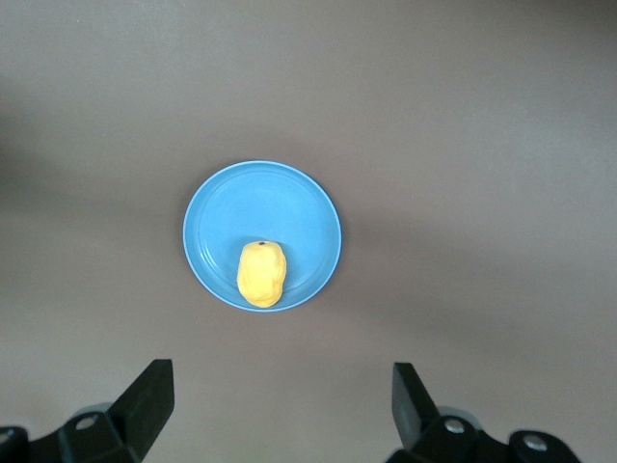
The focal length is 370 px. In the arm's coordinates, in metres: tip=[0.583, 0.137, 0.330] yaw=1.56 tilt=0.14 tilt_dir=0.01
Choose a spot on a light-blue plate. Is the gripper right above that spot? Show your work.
Light-blue plate: at (254, 200)
Where the gripper would land: (298, 215)
Offset right in the image ≈ -0.056 m
Offset up in the image ≈ 0.020 m
Image right, in the arm's axes = (cos(yaw), sin(yaw)) = (cos(1.56), sin(1.56)) = (0.011, 1.000)
Image up, in the arm's axes = (-sin(yaw), cos(yaw)) = (-1.000, 0.011)
Move = offset right × image right + offset up × image up = -0.056 × (0.011, 1.000) + 0.020 × (-1.000, 0.011) = (-0.021, -0.056) m
New position = tip + move = (0.583, 0.137) + (-0.021, -0.056) = (0.562, 0.081) m
Length of the move = √((-0.021)² + (-0.056)²) = 0.060 m
Lined up (within 0.02 m)? 0.060 ≥ 0.02, so no
